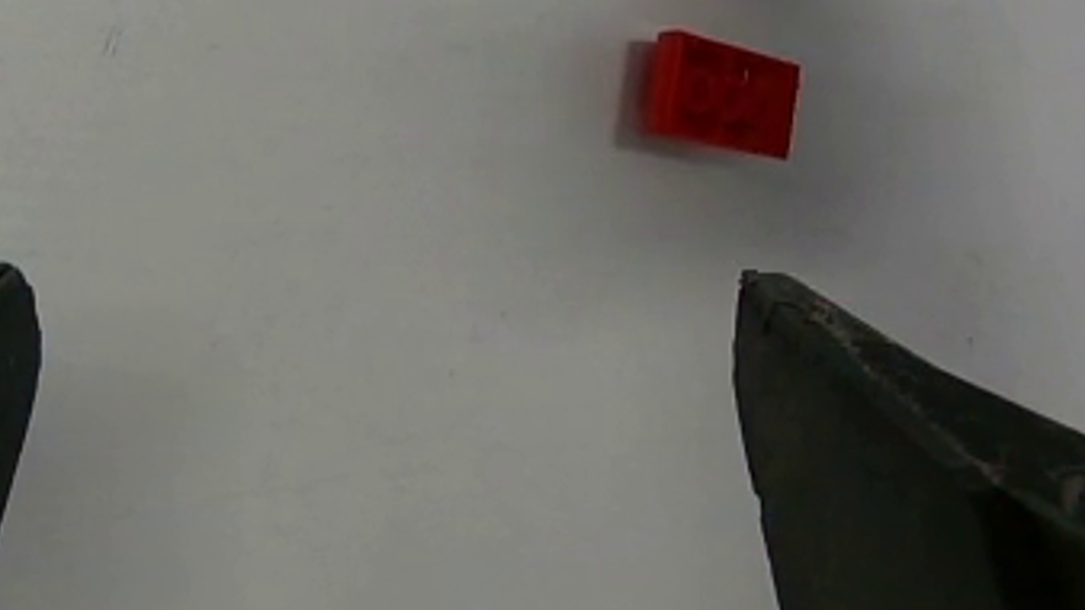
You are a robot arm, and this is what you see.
What's the camera's distance to the red lego? In millimeters, please. about 387 millimeters
Does the red lego measure wider than 13 millimeters across? yes
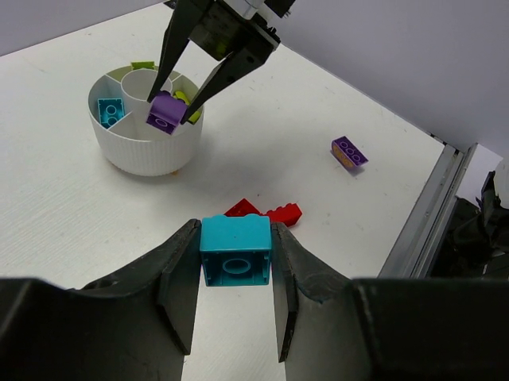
What's the camera's distance to the lime green lego at [144, 63]? In millimeters, please. about 432 millimeters
